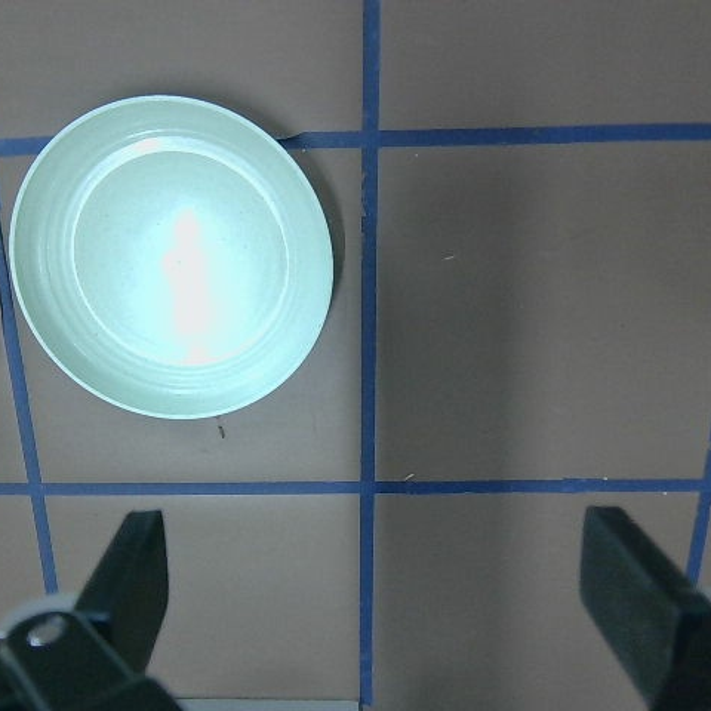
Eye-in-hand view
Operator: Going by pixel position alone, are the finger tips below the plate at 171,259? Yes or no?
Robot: Yes.
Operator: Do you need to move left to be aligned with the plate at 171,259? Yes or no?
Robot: Yes
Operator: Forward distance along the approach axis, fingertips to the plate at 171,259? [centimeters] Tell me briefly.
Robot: Looks like 29.0 cm.
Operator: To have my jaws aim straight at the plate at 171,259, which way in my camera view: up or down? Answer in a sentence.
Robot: That's a move up.
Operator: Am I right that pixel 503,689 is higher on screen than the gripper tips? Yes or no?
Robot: No.
